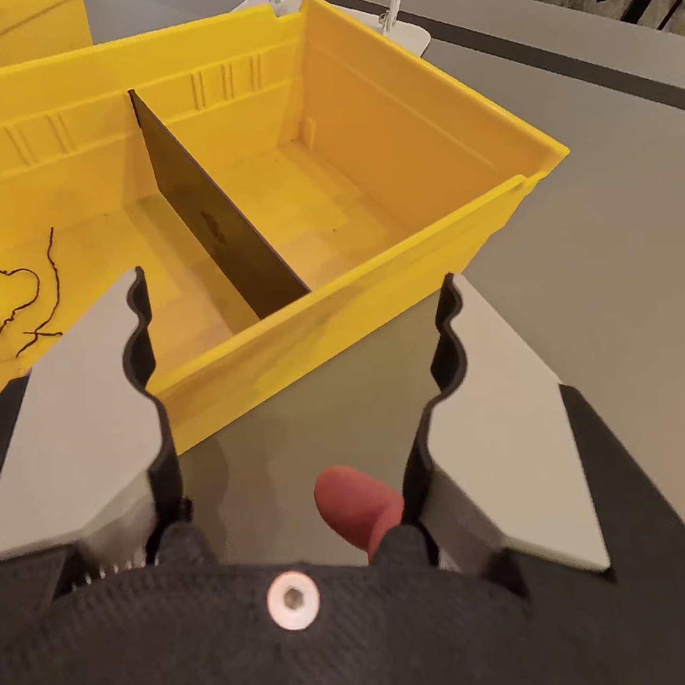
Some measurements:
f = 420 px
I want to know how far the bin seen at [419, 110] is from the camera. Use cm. 25 centimetres
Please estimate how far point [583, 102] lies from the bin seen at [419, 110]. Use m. 0.29 metres
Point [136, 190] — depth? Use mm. 283 millimetres
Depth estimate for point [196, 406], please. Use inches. 7 inches
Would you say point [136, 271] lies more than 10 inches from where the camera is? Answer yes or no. no
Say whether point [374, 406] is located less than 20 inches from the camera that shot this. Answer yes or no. yes
